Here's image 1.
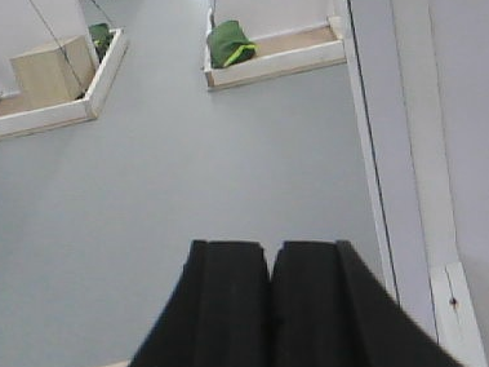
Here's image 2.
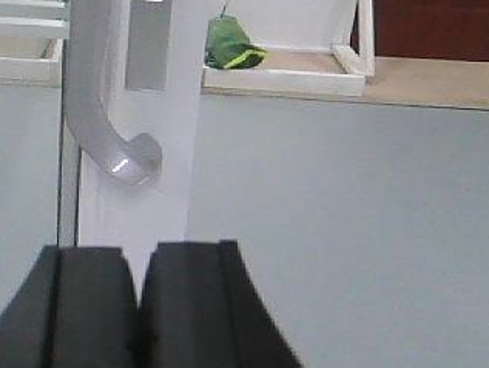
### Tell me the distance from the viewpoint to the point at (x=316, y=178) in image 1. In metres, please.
Approximately 1.97 m.

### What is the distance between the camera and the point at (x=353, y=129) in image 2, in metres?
Approximately 2.71 m.

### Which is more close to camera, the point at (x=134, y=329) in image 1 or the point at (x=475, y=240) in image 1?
The point at (x=475, y=240) in image 1.

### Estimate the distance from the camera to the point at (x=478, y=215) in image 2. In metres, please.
Approximately 2.25 m.

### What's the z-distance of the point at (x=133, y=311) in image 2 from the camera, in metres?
Approximately 0.10 m.

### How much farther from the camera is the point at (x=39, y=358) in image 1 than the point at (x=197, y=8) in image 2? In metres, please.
1.08 m.

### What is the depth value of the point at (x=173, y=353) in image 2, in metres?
Approximately 0.09 m.

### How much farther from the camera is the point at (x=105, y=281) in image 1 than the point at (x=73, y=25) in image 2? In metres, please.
1.34 m.

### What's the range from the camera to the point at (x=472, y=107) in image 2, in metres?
Approximately 2.99 m.

